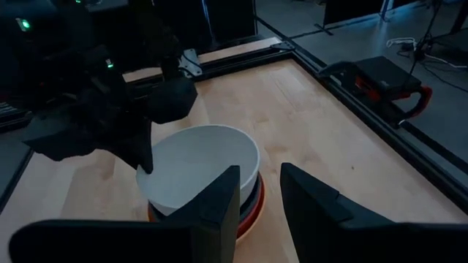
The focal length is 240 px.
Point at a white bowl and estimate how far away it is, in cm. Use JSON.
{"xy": [197, 153], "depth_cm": 34.6}
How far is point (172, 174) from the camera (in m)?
0.325
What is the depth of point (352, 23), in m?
3.285
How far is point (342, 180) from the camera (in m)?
0.393
